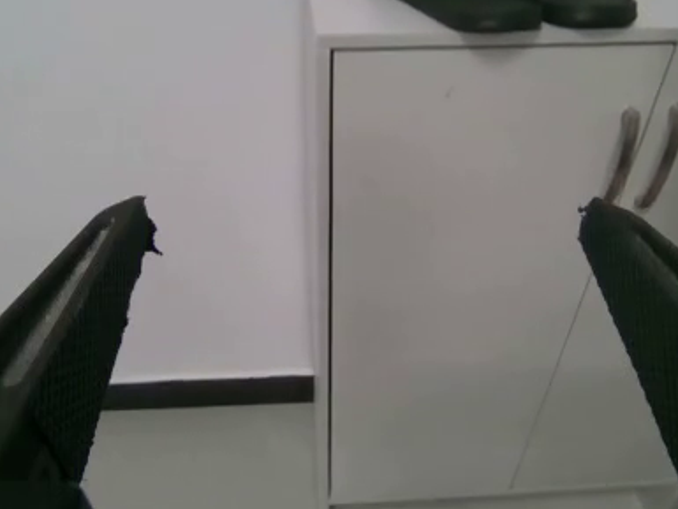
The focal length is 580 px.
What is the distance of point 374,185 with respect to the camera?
14.32 inches

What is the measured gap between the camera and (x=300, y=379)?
818 millimetres

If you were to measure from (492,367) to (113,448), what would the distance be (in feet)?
1.803

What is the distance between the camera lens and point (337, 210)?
0.371m

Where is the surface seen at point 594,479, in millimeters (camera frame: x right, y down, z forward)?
(287, 254, 663)

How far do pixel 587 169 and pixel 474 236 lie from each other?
8.4 cm

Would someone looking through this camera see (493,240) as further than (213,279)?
No

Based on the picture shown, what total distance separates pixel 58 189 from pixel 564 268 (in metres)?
0.505

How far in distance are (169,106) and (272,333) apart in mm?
336

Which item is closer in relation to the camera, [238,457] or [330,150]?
[330,150]

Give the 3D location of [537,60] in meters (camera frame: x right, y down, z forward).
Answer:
(0.112, -0.110, 0.327)

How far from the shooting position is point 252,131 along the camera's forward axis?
0.586 meters

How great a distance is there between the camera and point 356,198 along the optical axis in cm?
36.8

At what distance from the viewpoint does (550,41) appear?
321mm

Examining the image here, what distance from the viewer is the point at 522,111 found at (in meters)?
0.346

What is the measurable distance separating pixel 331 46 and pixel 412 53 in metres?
0.045

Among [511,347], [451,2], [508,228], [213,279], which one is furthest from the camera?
[213,279]

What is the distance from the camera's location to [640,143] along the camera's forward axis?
0.373 m

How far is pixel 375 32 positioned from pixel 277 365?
58.5cm

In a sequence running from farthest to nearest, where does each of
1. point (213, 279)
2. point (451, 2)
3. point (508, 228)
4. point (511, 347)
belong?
1. point (213, 279)
2. point (511, 347)
3. point (508, 228)
4. point (451, 2)

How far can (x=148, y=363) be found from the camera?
2.561ft

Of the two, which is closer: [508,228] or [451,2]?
[451,2]

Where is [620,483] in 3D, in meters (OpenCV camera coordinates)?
(0.321, 0.262, 0.673)
